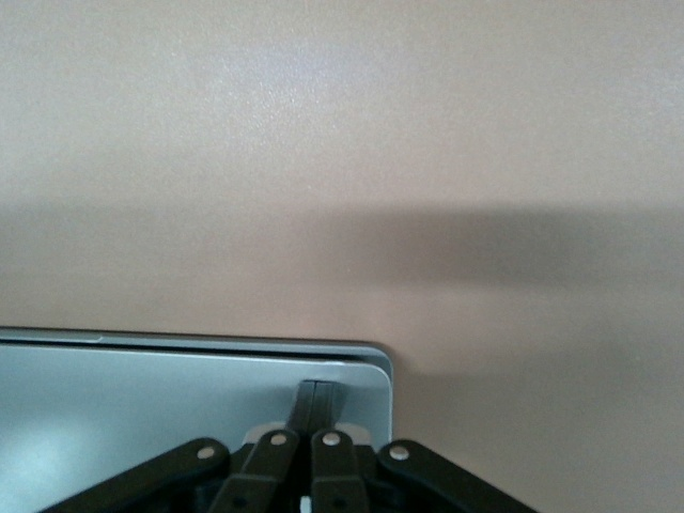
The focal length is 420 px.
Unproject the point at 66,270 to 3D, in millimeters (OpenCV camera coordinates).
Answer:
(-123, 6, 182)

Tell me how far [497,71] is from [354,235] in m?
0.080

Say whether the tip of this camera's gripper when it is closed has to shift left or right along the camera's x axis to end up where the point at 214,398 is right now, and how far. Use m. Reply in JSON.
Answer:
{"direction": "left", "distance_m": 0.045}

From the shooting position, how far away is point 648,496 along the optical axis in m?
0.176

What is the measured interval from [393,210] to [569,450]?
0.128 m

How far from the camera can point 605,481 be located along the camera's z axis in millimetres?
177

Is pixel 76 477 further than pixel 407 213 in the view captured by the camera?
Yes

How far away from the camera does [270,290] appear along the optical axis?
17.4 cm

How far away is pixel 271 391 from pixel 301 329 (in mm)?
29

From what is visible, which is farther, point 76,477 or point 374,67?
point 76,477

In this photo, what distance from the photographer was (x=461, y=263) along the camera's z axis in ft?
0.539

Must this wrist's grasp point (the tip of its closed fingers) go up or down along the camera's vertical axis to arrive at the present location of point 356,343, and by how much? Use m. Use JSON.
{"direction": "up", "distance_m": 0.024}

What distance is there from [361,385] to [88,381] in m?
0.122

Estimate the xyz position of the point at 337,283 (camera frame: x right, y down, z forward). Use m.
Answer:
(-0.003, 0.011, 0.171)

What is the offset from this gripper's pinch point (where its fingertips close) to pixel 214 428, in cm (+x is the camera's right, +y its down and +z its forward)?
(-4.6, 1.5, 1.6)

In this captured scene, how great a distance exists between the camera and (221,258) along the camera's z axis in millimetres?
173

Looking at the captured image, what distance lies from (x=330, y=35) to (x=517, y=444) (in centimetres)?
18.3

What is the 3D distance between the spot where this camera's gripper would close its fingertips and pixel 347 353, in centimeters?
2.5

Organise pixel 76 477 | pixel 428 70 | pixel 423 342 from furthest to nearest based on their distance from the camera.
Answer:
pixel 76 477 > pixel 423 342 > pixel 428 70

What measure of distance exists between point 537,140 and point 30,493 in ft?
0.905

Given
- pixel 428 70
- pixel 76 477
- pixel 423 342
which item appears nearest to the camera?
pixel 428 70

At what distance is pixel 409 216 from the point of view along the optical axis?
0.533ft

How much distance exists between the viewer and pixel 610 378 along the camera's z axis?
0.550ft

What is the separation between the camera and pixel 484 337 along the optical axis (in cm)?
16.9

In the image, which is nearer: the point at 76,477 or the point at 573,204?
the point at 573,204

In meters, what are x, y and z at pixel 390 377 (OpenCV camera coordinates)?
(0.018, 0.048, 0.166)

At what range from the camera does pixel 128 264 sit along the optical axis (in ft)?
0.584
